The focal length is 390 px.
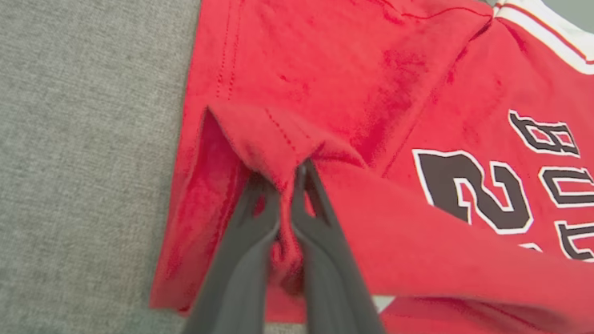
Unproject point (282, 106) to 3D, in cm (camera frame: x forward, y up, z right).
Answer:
(16.8, 2.7, -0.6)

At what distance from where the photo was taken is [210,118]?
141mm

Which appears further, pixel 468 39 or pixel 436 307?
pixel 468 39

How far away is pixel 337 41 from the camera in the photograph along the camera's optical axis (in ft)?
0.649

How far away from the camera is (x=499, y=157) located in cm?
22.8

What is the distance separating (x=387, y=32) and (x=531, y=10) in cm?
15.5

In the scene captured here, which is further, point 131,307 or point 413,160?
point 413,160

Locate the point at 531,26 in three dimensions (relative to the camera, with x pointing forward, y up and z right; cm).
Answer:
(29.2, 10.6, 17.6)

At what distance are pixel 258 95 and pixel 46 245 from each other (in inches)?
3.78

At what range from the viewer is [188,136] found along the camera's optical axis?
0.144m

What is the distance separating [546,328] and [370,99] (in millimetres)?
138

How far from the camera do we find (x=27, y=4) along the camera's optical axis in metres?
0.134

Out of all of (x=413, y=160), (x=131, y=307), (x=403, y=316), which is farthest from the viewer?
(x=413, y=160)

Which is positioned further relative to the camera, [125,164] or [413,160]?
[413,160]

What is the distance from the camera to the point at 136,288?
0.123 meters

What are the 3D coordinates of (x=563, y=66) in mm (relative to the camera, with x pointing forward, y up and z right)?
(305, 78, 206)

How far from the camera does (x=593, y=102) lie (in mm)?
312

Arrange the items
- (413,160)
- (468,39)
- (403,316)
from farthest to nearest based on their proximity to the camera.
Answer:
(468,39), (413,160), (403,316)

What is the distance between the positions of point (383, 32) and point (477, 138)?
8.0 cm

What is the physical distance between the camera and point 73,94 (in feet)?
0.432

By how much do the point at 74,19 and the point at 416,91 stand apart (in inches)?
6.27

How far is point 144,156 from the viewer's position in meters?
0.137

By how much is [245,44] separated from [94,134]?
0.248ft
